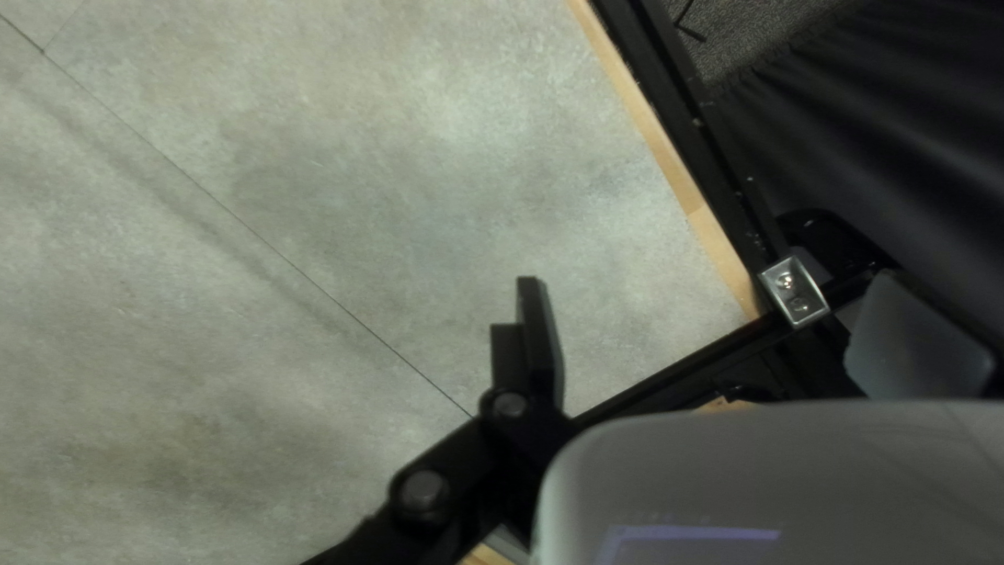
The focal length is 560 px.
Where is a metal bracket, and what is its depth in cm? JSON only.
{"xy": [786, 277], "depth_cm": 28.2}
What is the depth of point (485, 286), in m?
0.281
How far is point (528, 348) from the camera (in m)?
0.116
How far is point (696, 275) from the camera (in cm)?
28.2
